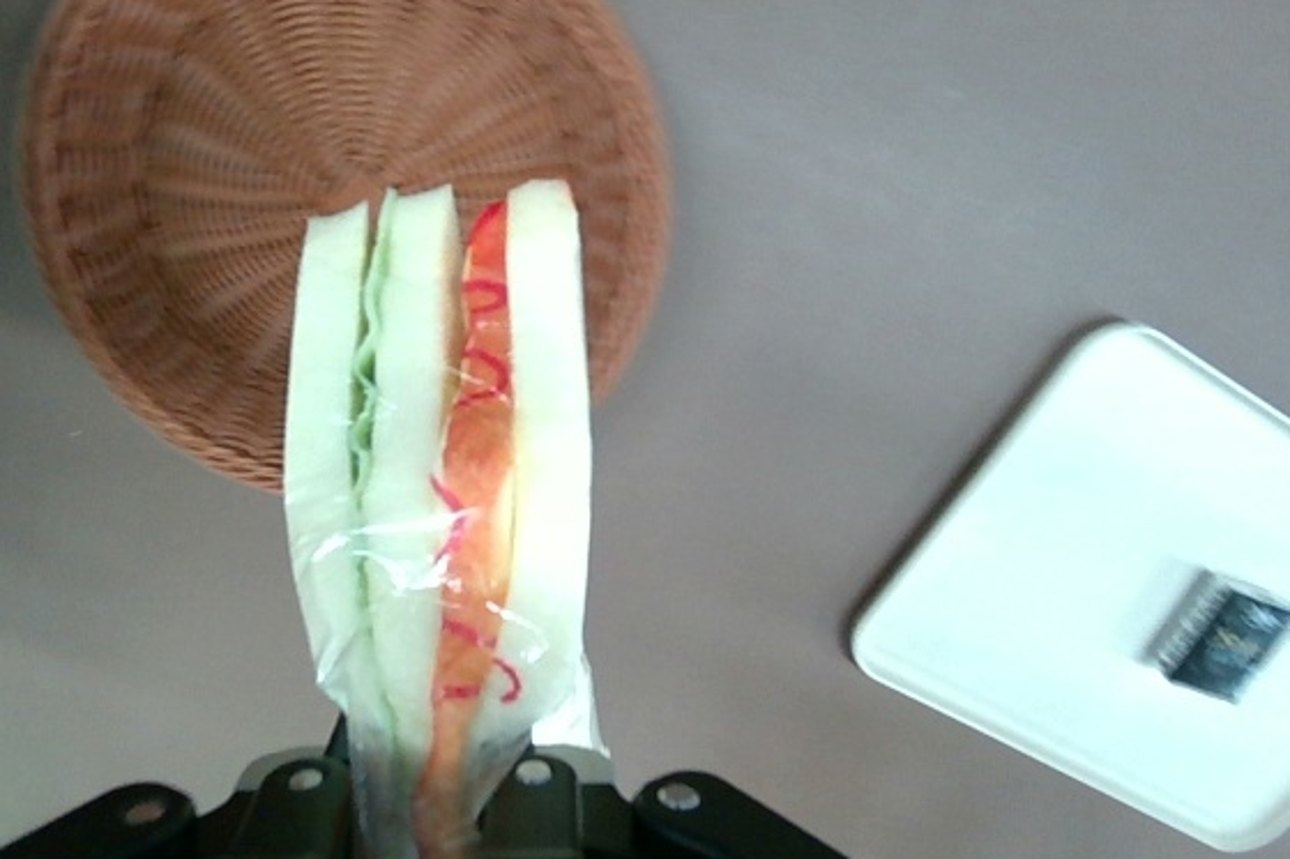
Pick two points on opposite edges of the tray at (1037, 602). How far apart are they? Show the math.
Physical size ≈ 28.1 cm
Opposite edges: (1048, 764), (1238, 385)
Size in the image = sqrt((1238 - 1048)^2 + (764 - 385)^2) = 424 px
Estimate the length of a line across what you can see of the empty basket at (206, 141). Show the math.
Physical size ≈ 28.7 cm
Opposite edges: (36, 243), (638, 64)
Size in the image = sqrt((638 - 36)^2 + (243 - 64)^2) = 628 px
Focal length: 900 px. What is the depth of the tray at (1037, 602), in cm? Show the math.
Distance from the camera = focal length * physical size / size in the image = 900 * 28.1 / 424 = 59.6 cm
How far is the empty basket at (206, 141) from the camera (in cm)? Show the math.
Distance from the camera = focal length * physical size / size in the image = 900 * 28.7 / 628 = 41.1 cm
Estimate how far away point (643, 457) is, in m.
0.519
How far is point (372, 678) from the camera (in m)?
0.118
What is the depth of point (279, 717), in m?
0.573
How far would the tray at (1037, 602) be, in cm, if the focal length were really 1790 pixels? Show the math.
Distance from the camera = focal length * physical size / size in the image = 1790 * 28.1 / 424 = 118.6 cm
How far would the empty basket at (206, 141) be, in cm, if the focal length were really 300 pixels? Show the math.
Distance from the camera = focal length * physical size / size in the image = 300 * 28.7 / 628 = 13.7 cm
